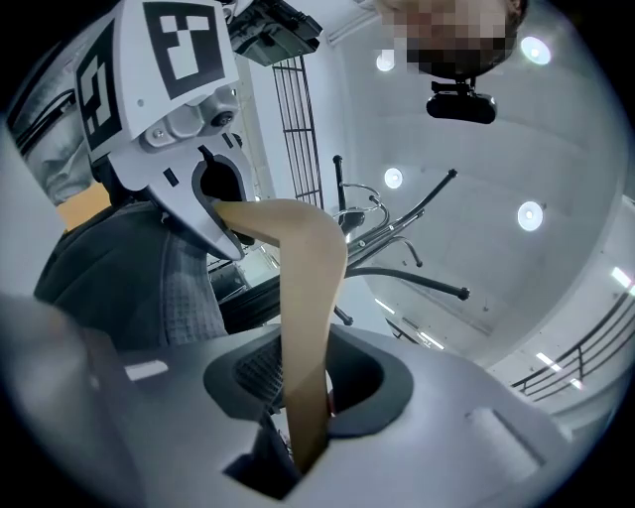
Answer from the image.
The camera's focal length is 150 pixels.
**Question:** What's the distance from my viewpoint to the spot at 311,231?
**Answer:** 10.9cm

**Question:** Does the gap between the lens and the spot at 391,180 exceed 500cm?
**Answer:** No

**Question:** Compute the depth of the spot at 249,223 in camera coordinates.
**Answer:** 10.3cm

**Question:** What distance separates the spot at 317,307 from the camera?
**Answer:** 9.0cm

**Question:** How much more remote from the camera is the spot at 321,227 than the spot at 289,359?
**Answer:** 3.2cm

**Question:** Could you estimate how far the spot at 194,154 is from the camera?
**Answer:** 8.2cm

